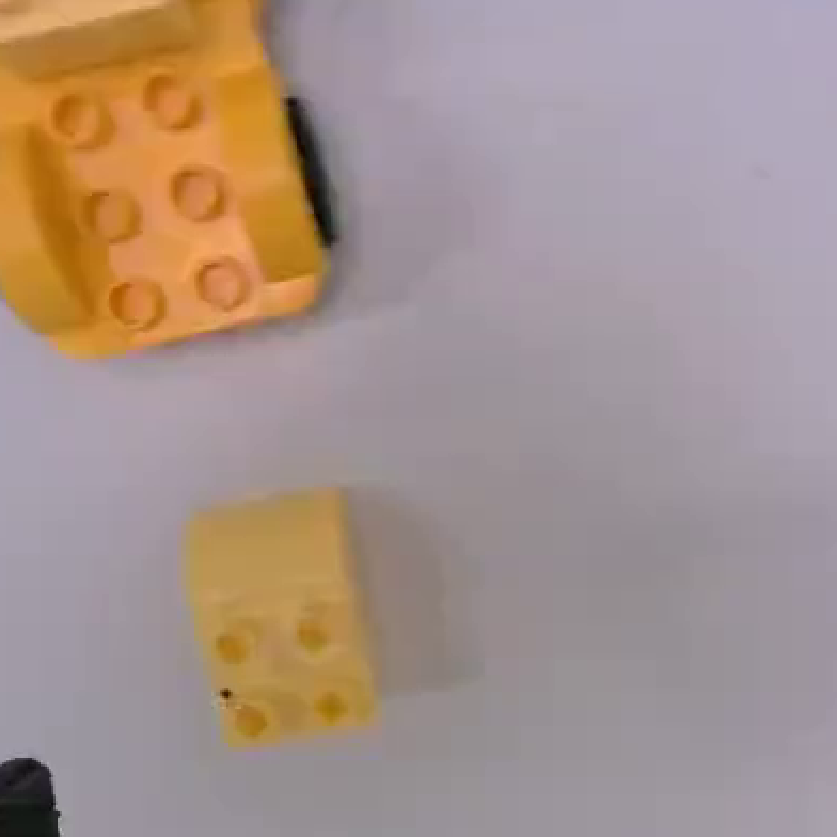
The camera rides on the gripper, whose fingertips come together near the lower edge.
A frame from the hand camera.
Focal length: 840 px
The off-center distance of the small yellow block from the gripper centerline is 33 mm to the left.
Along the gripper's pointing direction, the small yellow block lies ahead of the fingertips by 64 mm.
